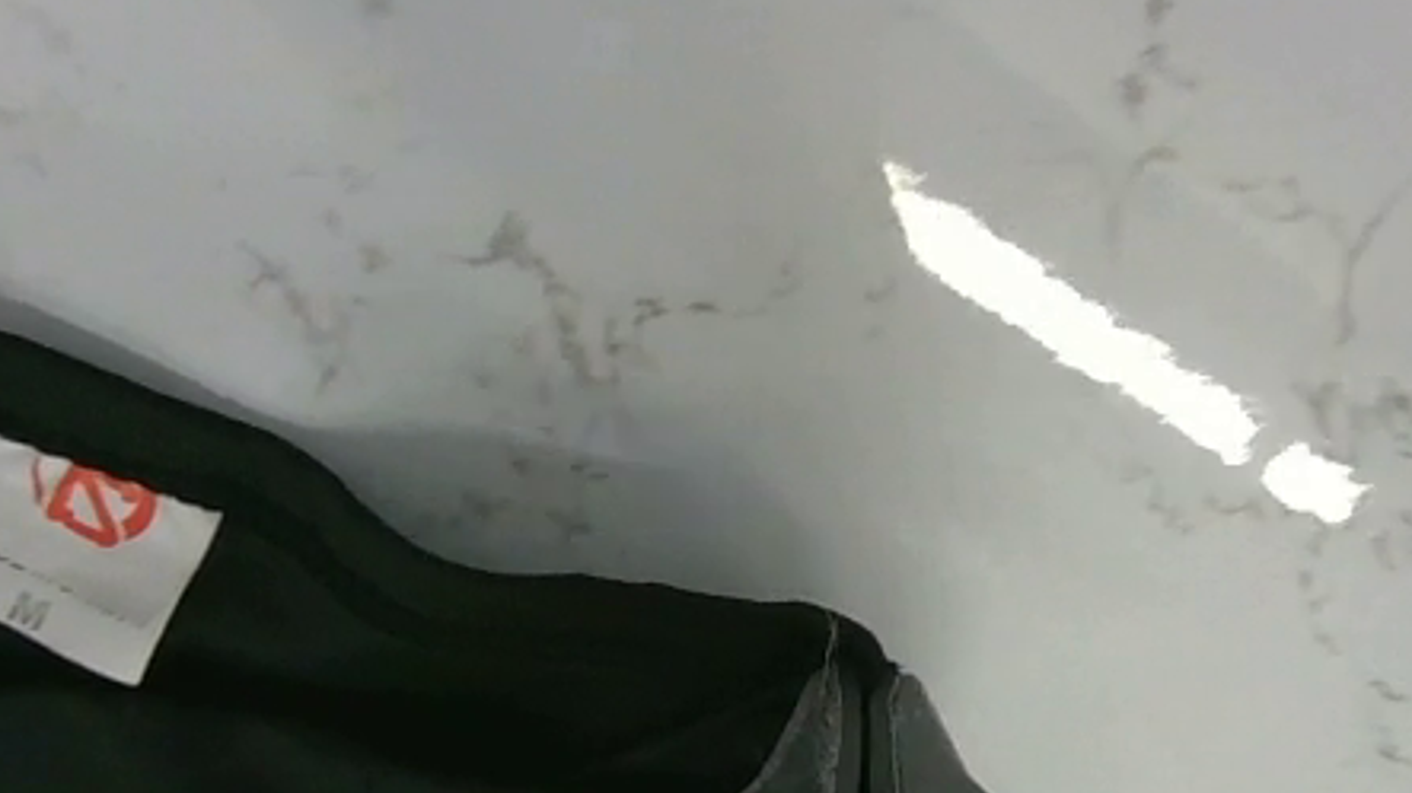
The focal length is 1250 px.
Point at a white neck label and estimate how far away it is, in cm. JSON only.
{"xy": [62, 546], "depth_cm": 15.5}
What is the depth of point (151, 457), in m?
0.15
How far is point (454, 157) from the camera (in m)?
0.15
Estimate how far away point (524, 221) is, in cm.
15.4
